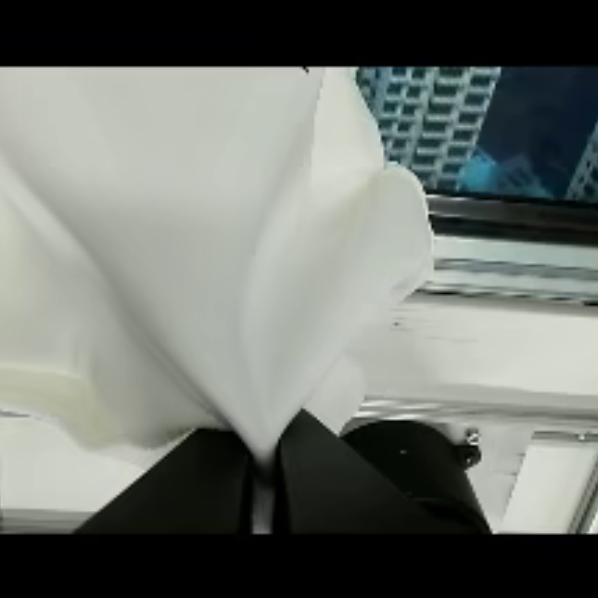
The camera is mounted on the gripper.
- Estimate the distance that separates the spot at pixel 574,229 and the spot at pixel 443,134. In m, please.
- It comes to 0.102 m.
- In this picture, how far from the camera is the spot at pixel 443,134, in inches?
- The spot at pixel 443,134 sits about 14.5 in away.
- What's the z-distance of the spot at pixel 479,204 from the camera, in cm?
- 38.5 cm from the camera.
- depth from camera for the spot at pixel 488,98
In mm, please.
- I'd say 361 mm.
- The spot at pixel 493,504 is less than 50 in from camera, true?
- Yes.
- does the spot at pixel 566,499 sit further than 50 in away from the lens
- No.
